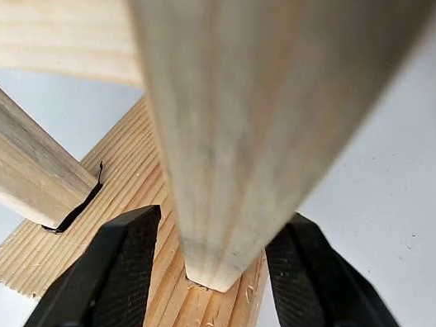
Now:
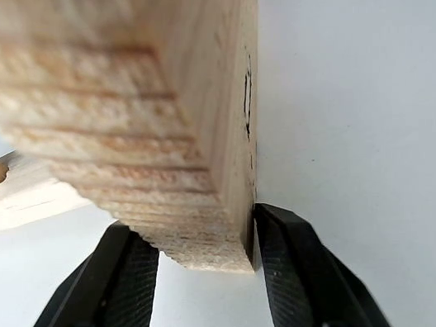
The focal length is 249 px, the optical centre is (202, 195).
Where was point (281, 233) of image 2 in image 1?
on the gripper
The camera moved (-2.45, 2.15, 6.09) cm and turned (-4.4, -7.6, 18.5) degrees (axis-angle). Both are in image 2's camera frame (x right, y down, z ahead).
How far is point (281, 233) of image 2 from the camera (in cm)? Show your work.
Same point in image 1: it moves with the camera, so can't triangulate
Depth ≈ 6.7 cm
